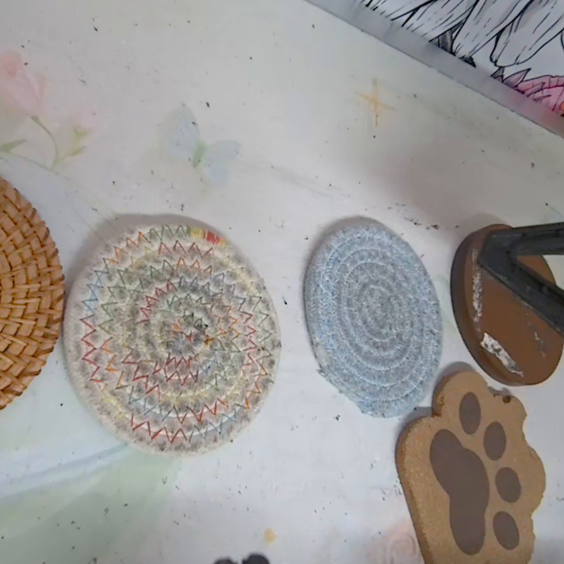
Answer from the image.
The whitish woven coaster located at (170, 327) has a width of 10.6 centimetres.
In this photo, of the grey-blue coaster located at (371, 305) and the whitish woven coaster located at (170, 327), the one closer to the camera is the whitish woven coaster.
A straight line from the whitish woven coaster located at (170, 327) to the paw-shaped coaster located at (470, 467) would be 20.8 centimetres long.
